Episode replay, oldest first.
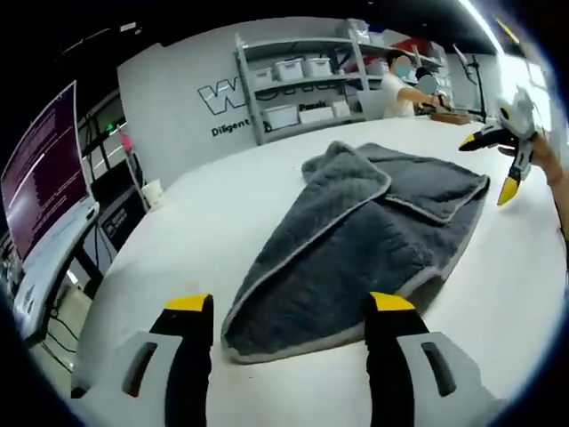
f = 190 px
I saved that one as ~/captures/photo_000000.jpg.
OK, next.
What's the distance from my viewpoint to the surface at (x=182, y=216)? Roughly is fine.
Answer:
~39 cm
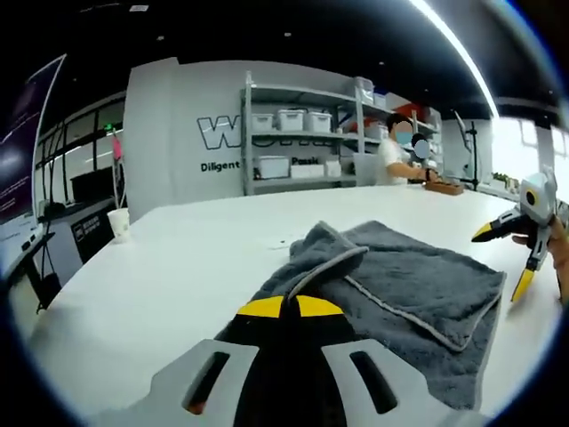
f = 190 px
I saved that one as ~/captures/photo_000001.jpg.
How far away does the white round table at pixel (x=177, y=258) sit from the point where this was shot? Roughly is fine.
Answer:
~31 cm
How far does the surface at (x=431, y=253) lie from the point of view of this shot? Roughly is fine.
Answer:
~26 cm
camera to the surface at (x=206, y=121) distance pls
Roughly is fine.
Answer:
~218 cm
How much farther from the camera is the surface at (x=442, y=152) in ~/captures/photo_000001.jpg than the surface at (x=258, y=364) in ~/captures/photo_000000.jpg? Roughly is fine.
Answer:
327 cm
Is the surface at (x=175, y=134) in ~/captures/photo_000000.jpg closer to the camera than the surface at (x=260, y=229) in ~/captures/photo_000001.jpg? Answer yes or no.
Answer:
no
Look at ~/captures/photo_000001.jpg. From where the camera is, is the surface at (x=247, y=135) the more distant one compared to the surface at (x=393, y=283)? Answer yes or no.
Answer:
yes
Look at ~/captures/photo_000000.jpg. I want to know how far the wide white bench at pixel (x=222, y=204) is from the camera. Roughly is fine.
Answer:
~38 cm
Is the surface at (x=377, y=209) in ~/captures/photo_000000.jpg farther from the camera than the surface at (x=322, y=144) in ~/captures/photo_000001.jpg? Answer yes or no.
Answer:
no
